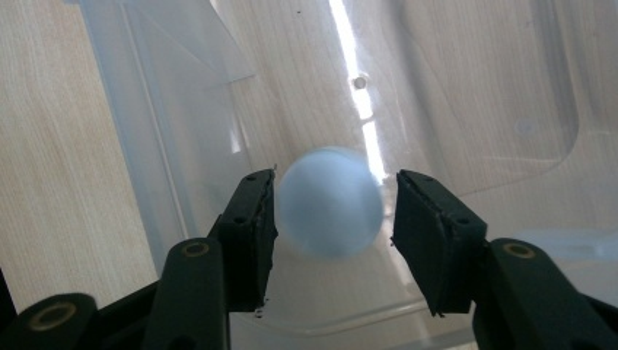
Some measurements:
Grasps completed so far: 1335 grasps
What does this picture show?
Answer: A pale, round object sits in a clear plastic container on a light wood-grain surface, with two black gripper fingers on either side of it.
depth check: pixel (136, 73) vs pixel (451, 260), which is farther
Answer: pixel (136, 73)
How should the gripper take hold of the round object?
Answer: Close both fingers gently and evenly on its opposite sides so it doesn't slip or roll away.
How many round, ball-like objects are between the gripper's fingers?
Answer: Just one.
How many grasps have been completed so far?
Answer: So far, 1335 grasps have been completed.
